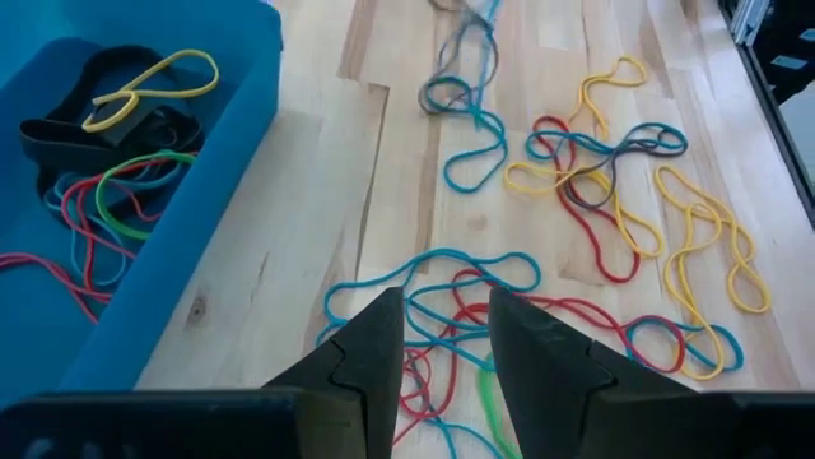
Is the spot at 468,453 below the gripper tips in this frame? Yes
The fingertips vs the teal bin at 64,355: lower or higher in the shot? Higher
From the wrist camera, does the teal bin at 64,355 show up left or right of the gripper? Left
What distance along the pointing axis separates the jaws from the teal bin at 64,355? 76mm
